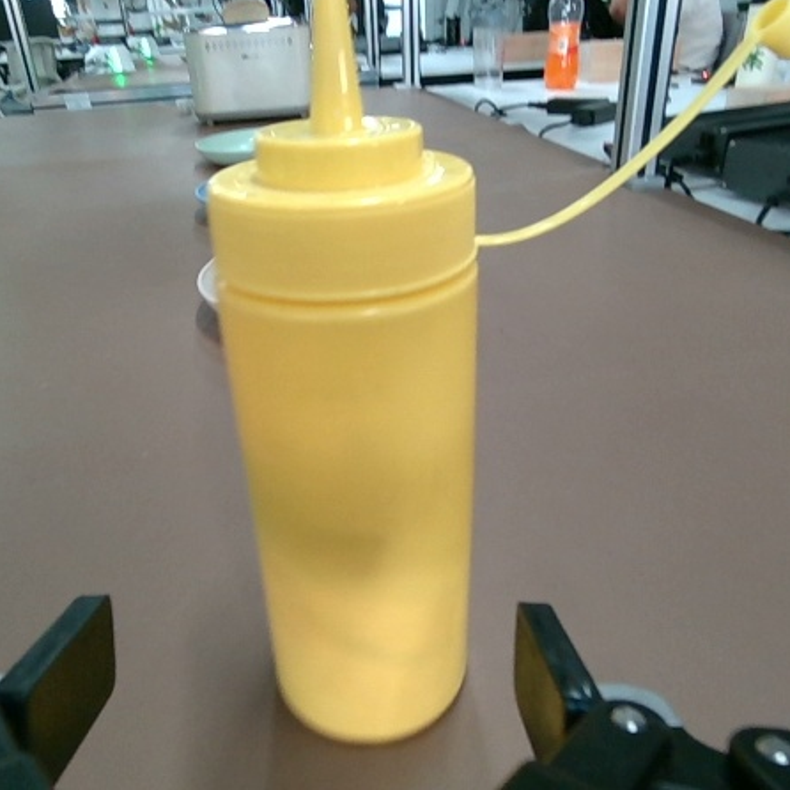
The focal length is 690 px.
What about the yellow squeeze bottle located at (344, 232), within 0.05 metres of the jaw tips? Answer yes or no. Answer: no
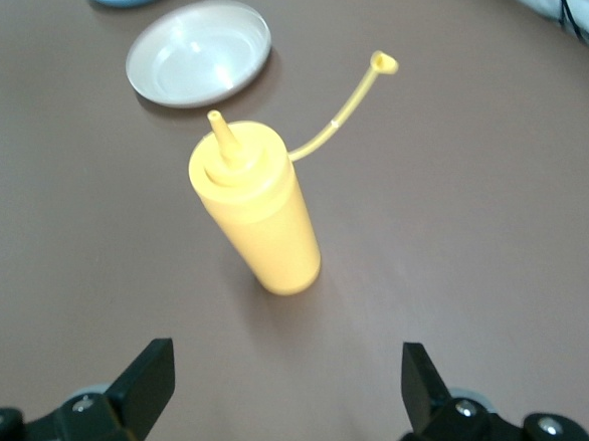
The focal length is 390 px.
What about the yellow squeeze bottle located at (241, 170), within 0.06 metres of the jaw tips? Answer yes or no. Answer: no
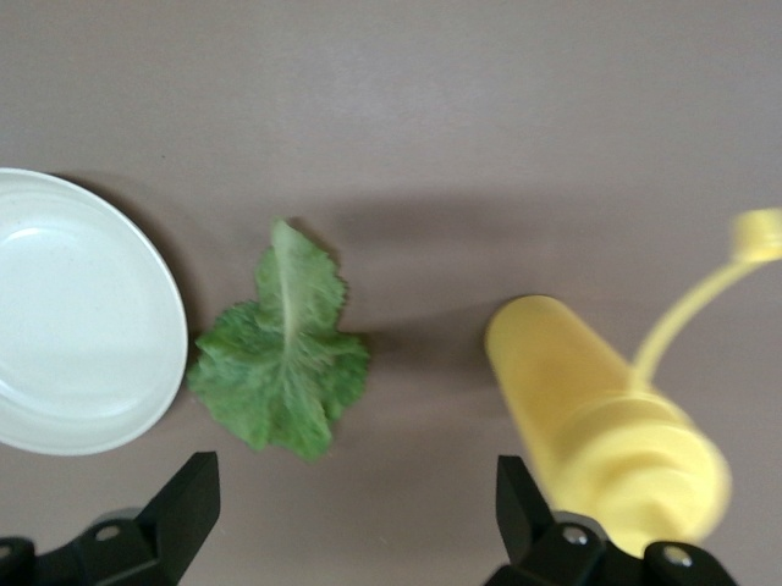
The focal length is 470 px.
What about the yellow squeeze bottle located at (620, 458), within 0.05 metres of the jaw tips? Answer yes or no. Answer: no
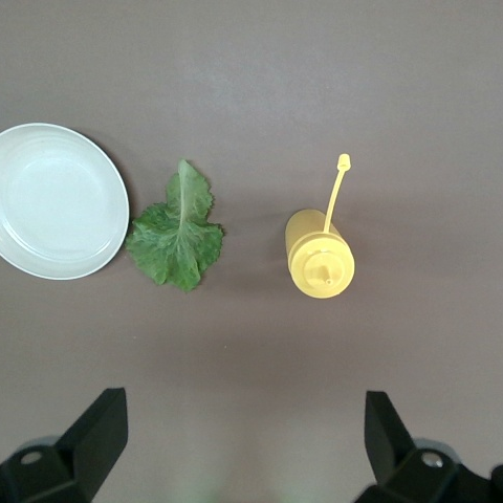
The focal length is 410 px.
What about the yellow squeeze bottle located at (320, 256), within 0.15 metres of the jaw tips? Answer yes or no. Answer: no
